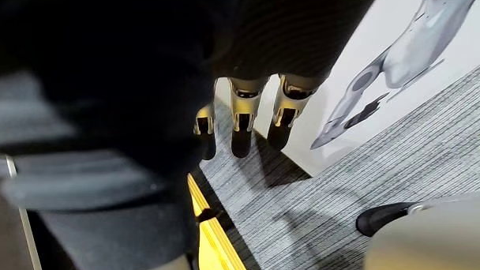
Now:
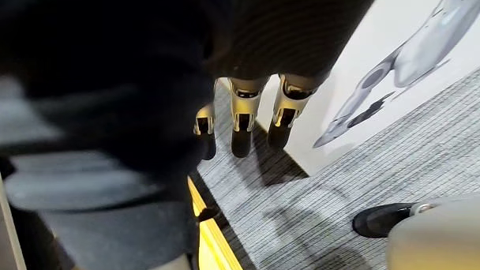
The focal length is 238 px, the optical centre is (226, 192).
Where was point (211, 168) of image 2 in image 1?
[216, 170]
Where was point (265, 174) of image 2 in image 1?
[268, 175]
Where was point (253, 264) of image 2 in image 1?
[257, 264]
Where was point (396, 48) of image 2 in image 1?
[382, 52]
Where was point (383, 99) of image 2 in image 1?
[378, 100]
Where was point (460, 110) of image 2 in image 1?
[462, 109]
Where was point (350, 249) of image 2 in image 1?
[354, 248]
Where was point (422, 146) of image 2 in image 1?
[424, 145]
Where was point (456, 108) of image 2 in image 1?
[458, 107]
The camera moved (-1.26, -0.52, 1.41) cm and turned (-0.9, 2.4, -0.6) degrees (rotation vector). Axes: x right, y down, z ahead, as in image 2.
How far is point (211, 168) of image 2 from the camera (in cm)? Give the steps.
Same point in image 1: (216, 170)
Lens distortion: small
Without the rotation = (216, 170) rotated by (0.9, -2.4, 0.6) degrees = (206, 166)
Disparity in x = 206 - 211 = -5 px, too small to triangulate
Depth by eye ≈ 58.5 cm
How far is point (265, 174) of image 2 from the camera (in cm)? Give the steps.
Same point in image 1: (268, 175)
Lens distortion: small
Without the rotation = (268, 175) rotated by (0.9, -2.4, 0.6) degrees = (258, 172)
Disparity in x = 258 - 265 = -7 px, too small to triangulate
Depth by eye ≈ 53.5 cm
